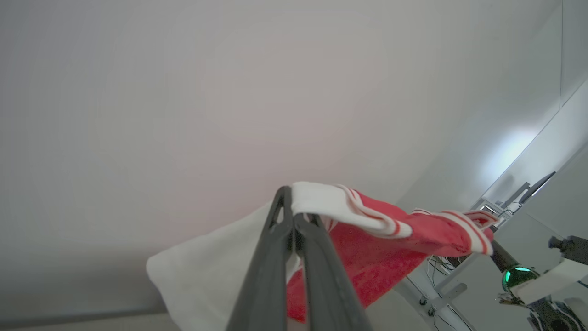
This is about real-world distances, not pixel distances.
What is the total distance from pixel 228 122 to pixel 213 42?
0.08 metres

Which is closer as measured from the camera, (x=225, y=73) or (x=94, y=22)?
(x=94, y=22)

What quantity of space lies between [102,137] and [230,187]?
15.0cm

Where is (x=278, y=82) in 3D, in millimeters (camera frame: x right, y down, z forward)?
(-16, -89, 262)

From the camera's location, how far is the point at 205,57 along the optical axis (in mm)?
217

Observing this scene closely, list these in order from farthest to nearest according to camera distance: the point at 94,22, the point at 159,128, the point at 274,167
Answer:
the point at 274,167 → the point at 159,128 → the point at 94,22

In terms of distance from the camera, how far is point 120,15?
176 mm

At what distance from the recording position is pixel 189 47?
207 millimetres

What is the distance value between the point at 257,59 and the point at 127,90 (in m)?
0.13

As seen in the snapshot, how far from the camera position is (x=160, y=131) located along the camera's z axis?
0.23m

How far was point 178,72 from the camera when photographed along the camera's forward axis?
21.4cm

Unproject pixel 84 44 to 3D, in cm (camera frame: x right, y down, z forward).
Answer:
(-16.8, -9.3, 17.5)

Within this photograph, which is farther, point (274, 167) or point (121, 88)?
point (274, 167)

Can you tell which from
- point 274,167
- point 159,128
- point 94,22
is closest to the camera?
point 94,22

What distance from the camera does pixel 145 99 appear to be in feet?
0.70

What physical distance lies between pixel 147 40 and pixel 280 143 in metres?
0.18

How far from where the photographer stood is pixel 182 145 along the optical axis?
0.25 m

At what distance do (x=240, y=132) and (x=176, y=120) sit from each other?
0.07 m

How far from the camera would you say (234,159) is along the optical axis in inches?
11.38

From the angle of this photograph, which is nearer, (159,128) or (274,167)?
(159,128)

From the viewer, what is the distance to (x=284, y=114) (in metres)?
0.29

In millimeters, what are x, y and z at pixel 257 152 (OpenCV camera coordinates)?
(-45, -8, 299)

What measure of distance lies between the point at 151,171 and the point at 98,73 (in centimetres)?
10.7
